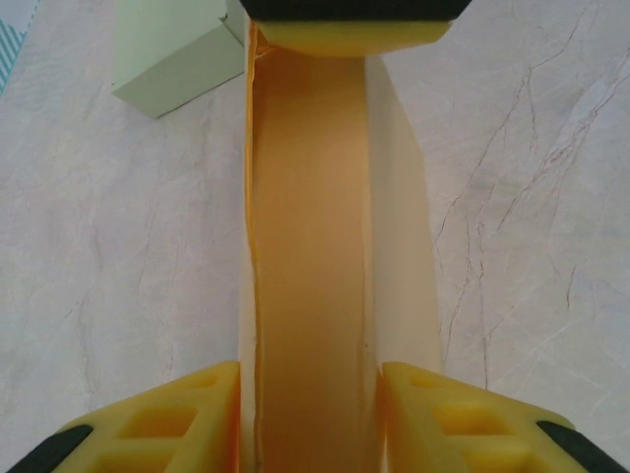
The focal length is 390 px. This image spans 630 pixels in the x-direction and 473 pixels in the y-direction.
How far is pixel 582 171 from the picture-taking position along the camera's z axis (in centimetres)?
16.9

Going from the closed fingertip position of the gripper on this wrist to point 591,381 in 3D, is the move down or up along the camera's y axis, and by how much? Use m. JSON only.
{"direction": "down", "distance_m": 0.021}

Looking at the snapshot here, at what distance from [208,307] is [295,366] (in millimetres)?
163

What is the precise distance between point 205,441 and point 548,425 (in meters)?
0.055

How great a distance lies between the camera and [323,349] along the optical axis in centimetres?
8.8

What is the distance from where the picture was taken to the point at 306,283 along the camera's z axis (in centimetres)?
9.2

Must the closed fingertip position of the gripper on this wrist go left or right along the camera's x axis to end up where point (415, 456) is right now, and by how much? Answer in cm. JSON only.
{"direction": "right", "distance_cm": 1.7}

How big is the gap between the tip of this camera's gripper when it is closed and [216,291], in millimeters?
158

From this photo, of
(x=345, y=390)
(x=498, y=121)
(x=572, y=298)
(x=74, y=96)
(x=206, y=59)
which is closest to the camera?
(x=345, y=390)

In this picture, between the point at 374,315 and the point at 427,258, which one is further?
the point at 427,258

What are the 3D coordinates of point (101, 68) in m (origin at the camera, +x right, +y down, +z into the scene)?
(-0.199, -0.162, 0.366)

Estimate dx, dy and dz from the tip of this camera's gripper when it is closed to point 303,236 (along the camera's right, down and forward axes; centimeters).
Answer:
(-0.2, -3.6, 0.2)

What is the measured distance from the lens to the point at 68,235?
1.055ft

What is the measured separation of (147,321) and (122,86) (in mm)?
165

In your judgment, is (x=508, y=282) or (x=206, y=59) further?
(x=206, y=59)

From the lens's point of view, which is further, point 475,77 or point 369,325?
point 475,77

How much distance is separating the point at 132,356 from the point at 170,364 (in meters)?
0.035

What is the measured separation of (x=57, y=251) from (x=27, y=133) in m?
0.164

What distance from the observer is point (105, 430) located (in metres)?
0.062

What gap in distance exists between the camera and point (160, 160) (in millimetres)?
294

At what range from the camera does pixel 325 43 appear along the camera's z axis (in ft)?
0.235

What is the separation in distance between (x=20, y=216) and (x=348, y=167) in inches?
15.29

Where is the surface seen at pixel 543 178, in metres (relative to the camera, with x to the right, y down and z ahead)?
(0.107, -0.027, 0.175)

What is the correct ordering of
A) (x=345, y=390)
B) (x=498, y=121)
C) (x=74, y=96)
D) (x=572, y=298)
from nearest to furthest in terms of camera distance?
(x=345, y=390) < (x=572, y=298) < (x=498, y=121) < (x=74, y=96)

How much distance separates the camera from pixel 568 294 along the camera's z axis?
0.160 meters

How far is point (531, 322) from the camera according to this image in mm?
163

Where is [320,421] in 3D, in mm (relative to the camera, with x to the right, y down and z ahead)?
(2, 40, 84)
